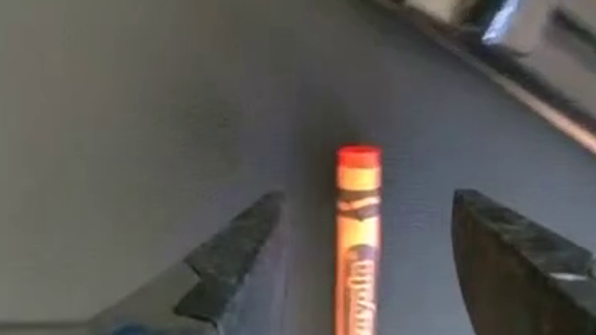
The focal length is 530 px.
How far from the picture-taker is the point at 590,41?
0.332 feet

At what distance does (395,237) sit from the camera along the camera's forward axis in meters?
0.124

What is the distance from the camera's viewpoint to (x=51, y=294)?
4.79 inches

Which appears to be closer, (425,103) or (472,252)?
(472,252)

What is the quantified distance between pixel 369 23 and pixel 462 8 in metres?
0.025

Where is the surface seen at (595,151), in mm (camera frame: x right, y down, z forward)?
(69, -4, 120)

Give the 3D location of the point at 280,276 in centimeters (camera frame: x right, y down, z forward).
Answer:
(-0.3, 1.9, 9.5)

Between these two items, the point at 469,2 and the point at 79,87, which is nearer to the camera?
the point at 469,2

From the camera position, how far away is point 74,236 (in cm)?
11.9

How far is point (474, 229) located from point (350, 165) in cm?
2.9

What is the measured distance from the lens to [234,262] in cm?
7.6

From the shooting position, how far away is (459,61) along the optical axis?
4.54 inches

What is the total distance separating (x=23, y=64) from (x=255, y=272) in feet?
0.233

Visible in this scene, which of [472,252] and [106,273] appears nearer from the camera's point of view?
[472,252]

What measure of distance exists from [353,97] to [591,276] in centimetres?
6.2

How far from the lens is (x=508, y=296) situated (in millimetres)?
79

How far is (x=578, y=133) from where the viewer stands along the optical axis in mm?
117

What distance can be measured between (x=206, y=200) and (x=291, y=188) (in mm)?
19

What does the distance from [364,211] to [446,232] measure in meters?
0.025

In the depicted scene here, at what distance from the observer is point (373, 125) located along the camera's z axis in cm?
11.8

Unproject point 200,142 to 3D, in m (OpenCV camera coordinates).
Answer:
(-0.021, -0.005, 0.116)
